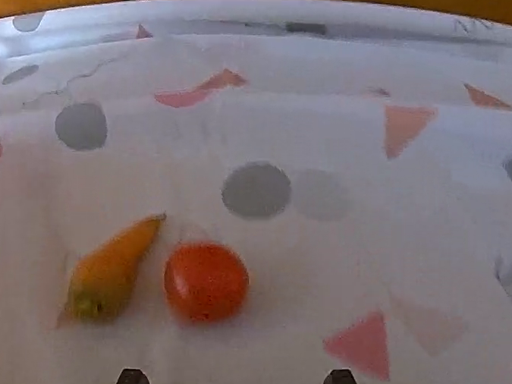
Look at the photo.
Prompt: Making a two-panel strip of the red tomato at pixel x=205, y=275 and the orange-green fruit at pixel x=99, y=286 arranged as they are in the photo, which panel goes on the right, the red tomato at pixel x=205, y=275 or the orange-green fruit at pixel x=99, y=286?
Response: the red tomato

Prompt: Going straight to the red tomato at pixel x=205, y=275 from the orange-green fruit at pixel x=99, y=286, does the wrist move toward the image's right or left side?
Response: right

